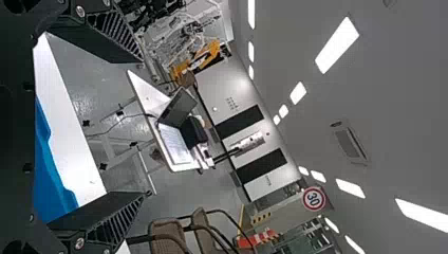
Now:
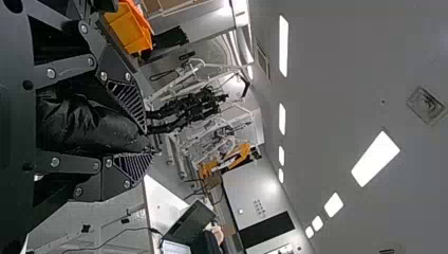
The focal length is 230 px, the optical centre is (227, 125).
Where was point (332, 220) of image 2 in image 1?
[296, 107]
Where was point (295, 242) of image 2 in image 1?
[264, 129]
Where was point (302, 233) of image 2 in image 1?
[270, 121]
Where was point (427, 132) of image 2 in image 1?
[384, 15]
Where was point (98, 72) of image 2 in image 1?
out of view
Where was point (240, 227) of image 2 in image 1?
[215, 122]
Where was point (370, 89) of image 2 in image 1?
out of view
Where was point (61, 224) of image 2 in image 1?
hidden
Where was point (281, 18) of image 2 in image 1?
out of view
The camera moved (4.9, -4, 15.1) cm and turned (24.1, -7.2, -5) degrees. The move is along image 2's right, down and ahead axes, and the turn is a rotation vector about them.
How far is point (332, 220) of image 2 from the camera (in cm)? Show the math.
Same point in image 1: (296, 107)
Lens distortion: small
Without the rotation = (296, 107) rotated by (-24.1, 7.2, 5) degrees = (332, 217)
Shift in y = 217 - 220 = -3 px, too small to triangulate
Depth by eye ≈ 503.9 cm
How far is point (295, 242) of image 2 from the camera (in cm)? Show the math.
Same point in image 1: (264, 129)
Lens distortion: small
Without the rotation = (264, 129) rotated by (-24.1, 7.2, 5) degrees = (295, 240)
Shift in y = 240 - 242 = -2 px, too small to triangulate
Depth by eye ≈ 656.1 cm
